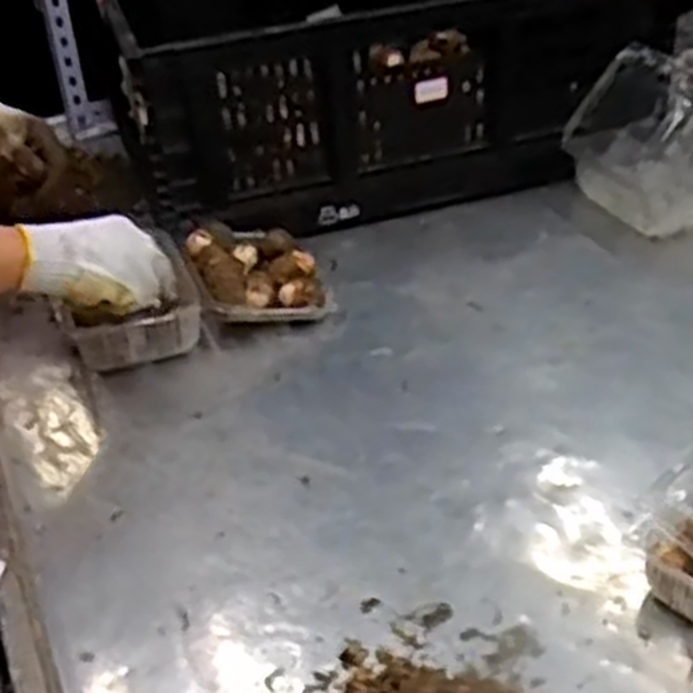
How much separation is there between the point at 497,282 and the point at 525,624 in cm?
42.9

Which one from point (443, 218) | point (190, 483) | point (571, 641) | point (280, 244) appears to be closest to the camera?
point (571, 641)

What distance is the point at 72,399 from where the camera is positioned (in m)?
0.93

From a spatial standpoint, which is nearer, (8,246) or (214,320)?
(8,246)

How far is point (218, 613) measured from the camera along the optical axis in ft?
2.37

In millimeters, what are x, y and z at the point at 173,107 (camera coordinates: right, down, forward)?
(-162, -222, 1014)

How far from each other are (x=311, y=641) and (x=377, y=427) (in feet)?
0.69

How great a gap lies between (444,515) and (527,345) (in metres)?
0.24

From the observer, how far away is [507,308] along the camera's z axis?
1.00m

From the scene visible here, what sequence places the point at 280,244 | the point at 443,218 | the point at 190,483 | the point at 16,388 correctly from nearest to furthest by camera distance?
the point at 190,483, the point at 16,388, the point at 280,244, the point at 443,218

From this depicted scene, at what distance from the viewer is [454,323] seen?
988mm

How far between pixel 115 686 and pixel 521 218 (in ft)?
2.23

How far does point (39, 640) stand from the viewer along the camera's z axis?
0.69 m

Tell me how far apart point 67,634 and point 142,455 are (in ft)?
0.67

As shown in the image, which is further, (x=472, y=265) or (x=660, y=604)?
(x=472, y=265)

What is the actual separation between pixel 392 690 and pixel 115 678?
182 millimetres

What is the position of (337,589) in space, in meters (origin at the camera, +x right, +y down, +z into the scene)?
(-0.006, 0.173, 0.737)

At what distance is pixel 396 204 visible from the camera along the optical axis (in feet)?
3.78

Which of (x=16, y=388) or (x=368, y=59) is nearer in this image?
(x=16, y=388)

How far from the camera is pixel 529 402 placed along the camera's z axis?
0.89 meters

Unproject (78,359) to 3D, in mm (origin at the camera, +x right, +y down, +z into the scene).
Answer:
(-245, 12, 972)

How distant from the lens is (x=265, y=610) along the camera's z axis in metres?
0.72

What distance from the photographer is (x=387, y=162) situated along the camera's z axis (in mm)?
1129
